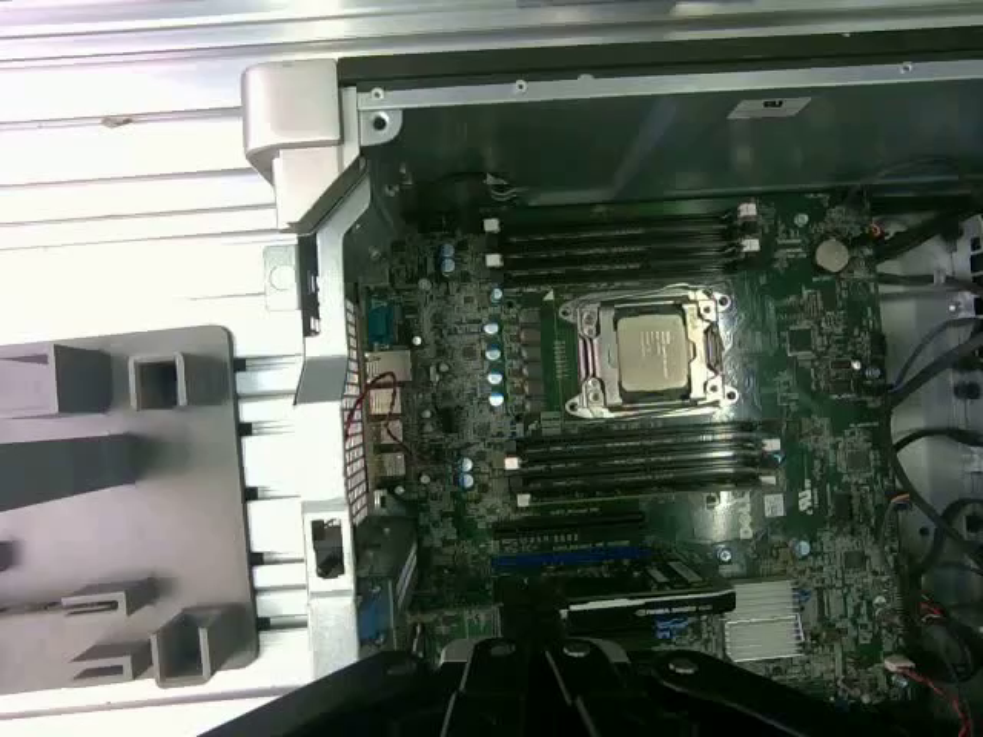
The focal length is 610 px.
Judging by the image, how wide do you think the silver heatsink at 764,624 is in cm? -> 4
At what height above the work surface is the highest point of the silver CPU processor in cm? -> 2
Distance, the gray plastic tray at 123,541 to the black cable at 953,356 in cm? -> 49
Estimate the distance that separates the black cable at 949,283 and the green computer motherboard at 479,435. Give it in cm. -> 30
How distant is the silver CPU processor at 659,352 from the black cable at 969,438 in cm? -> 19
